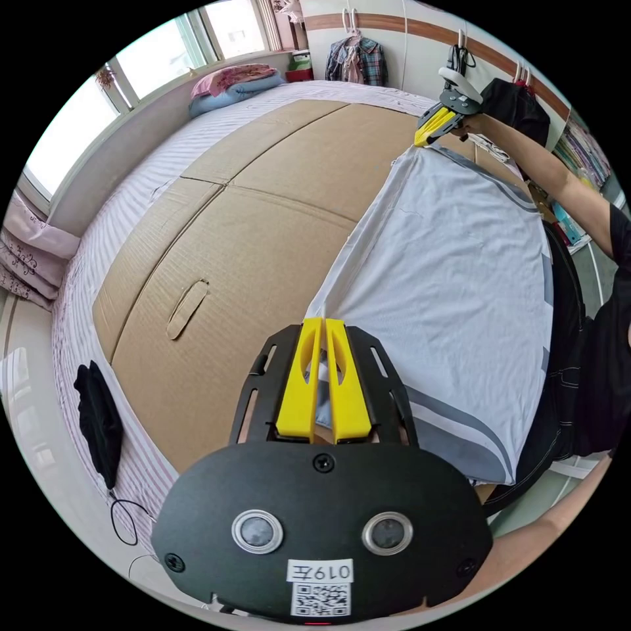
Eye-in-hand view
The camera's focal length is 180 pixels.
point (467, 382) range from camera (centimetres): 20.9
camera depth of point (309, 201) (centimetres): 31.6
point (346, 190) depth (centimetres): 31.5
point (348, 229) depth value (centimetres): 28.8
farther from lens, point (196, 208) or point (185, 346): point (196, 208)
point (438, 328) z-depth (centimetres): 23.2
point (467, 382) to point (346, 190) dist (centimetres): 40.2
